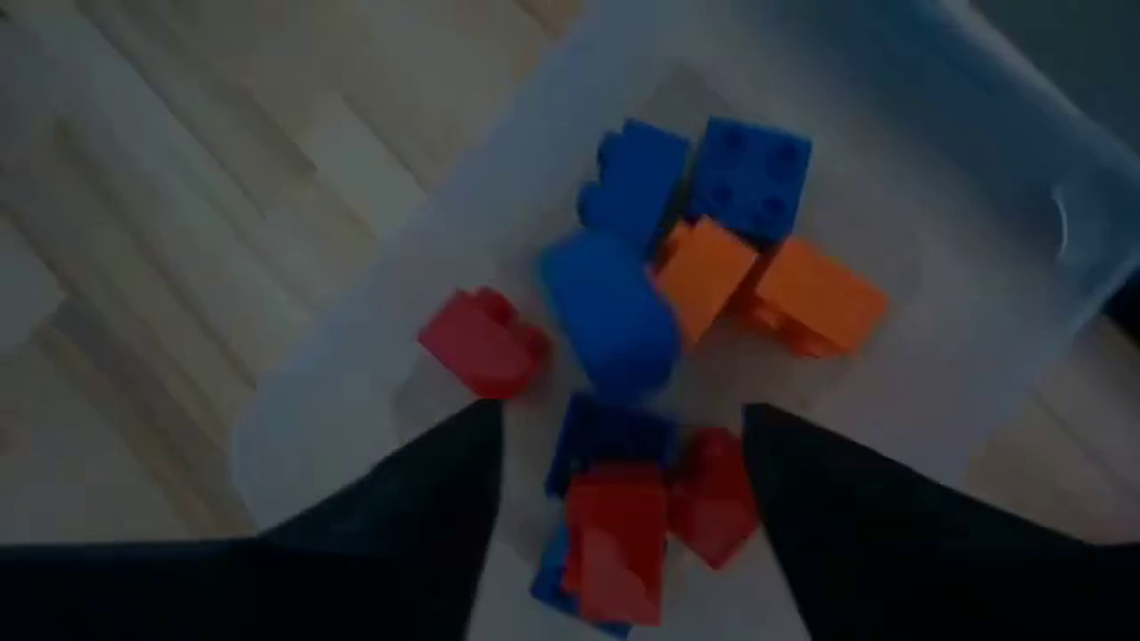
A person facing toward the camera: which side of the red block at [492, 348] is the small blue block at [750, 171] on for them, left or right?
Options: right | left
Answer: left
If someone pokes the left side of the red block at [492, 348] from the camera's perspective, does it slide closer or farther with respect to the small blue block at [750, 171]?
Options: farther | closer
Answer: closer
